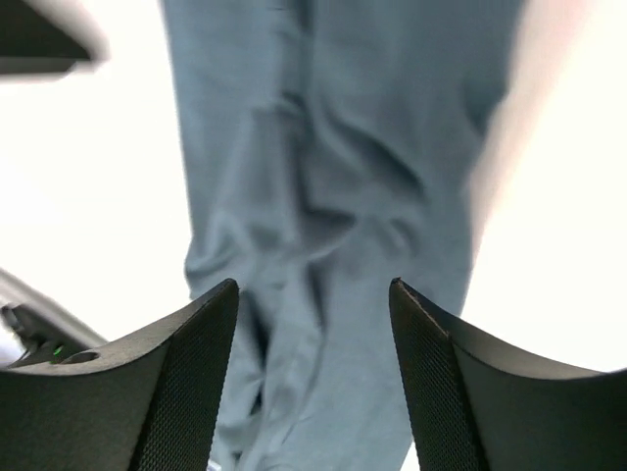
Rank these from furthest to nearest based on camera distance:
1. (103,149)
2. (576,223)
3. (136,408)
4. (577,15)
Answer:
(103,149) → (576,223) → (577,15) → (136,408)

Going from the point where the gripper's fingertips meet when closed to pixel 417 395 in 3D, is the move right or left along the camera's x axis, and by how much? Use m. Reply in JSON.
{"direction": "right", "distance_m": 0.029}

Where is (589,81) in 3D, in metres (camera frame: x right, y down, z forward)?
(0.114, -0.063, 0.157)

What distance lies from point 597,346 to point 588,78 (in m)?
0.127

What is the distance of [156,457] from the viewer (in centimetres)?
7.6

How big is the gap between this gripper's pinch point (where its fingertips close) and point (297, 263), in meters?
0.101

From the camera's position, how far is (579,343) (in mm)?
191

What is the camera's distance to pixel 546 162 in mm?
173

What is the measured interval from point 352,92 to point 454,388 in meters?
0.163

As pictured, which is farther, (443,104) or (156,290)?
(156,290)

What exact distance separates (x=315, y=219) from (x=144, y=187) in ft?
0.510

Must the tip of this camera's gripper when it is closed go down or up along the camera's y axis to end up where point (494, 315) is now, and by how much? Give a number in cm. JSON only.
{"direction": "down", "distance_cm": 2.7}

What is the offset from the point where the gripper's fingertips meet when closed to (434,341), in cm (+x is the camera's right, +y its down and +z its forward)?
(2.9, 0.8, -6.1)

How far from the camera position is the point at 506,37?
0.163 metres

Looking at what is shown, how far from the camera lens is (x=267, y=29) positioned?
8.22 inches

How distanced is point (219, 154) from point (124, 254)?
157 millimetres

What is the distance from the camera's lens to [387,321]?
0.236 m

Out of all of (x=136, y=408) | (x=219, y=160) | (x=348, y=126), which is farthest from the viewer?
(x=219, y=160)

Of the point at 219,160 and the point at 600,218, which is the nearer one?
the point at 600,218

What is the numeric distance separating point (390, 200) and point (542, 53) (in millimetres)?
95

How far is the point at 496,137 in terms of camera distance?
0.586 feet

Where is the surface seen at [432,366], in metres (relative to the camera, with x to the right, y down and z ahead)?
(0.028, 0.031, 0.090)

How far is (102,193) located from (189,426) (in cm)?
29.6

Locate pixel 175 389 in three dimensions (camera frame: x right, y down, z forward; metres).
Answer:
(-0.030, 0.033, 0.082)

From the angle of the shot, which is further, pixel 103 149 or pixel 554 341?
pixel 103 149

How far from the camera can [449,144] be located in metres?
0.189

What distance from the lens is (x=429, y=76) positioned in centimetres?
18.1
